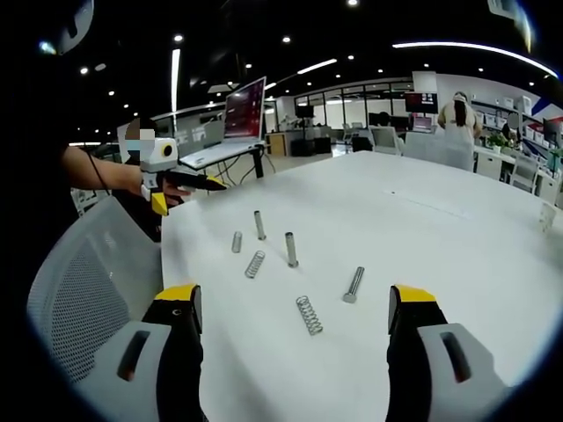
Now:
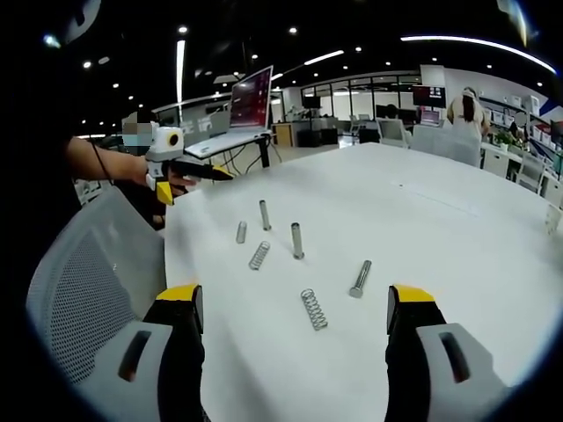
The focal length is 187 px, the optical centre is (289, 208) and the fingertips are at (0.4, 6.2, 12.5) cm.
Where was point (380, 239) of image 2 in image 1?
[372, 246]
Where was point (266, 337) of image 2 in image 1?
[264, 343]
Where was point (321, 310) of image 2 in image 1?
[316, 316]
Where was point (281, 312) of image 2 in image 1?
[278, 319]
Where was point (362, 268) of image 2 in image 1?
[355, 274]
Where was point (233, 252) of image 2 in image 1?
[229, 262]
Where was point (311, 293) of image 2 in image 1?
[306, 299]
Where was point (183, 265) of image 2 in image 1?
[179, 273]
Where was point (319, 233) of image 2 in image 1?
[313, 241]
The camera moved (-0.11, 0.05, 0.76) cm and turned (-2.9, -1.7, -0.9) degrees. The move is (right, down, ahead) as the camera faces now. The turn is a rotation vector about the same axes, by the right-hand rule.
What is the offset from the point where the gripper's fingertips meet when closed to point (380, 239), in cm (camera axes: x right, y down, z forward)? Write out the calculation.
In image 1: (372, 246)
Lens distortion: small
With the camera's turn undone = (372, 246) rotated by (2.9, 1.7, 0.9) degrees = (377, 238)
Disparity in x = 377 − 380 = -3 px, too small to triangulate
Estimated depth ≈ 28.3 cm
Right of the camera ≈ 15.2 cm
Down from the camera ≈ 5.2 cm
Offset = (right, down, depth) − fingertips = (15.2, 5.2, 28.3) − (0.4, 6.2, 12.5) = (14.8, -1.0, 15.8) cm
Between the fingers? no
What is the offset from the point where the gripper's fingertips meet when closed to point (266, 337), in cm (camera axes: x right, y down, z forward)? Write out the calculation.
In image 1: (264, 343)
Lens distortion: too large to triangulate
Estimated depth ≈ 16.4 cm
Right of the camera ≈ -2.4 cm
Down from the camera ≈ 13.8 cm
Offset = (right, down, depth) − fingertips = (-2.4, 13.8, 16.4) − (0.4, 6.2, 12.5) = (-2.8, 7.6, 3.9) cm
Between the fingers? no
